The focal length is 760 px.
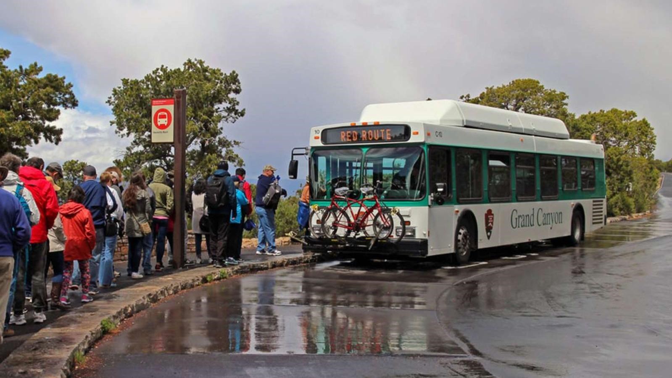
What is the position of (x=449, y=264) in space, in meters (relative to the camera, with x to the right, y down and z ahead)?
(2.38, 1.59, 15.91)

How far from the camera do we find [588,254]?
1820 cm

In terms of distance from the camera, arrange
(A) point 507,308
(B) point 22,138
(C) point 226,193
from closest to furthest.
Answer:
(A) point 507,308 → (C) point 226,193 → (B) point 22,138

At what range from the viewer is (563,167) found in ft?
66.5

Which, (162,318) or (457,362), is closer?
(457,362)

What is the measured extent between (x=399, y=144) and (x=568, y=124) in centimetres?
2813

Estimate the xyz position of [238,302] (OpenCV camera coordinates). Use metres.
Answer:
(-1.37, 1.59, 10.57)

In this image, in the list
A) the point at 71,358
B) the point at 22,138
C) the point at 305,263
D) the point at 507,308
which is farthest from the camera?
the point at 22,138

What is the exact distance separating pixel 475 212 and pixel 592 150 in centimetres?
791

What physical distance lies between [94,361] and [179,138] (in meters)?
6.70

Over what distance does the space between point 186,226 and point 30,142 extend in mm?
24200

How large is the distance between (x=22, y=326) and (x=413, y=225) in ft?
25.8

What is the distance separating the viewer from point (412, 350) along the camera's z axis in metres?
7.59

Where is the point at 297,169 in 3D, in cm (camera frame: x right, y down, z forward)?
(-81, -42, 1590)

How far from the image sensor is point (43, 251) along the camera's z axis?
8555 millimetres

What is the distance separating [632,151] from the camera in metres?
40.2

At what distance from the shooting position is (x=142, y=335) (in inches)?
324

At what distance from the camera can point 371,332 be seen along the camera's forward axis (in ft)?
28.1

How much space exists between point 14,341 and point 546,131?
610 inches

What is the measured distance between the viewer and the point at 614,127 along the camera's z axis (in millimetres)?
39594

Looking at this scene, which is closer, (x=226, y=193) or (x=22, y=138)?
(x=226, y=193)

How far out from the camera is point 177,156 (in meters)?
13.3
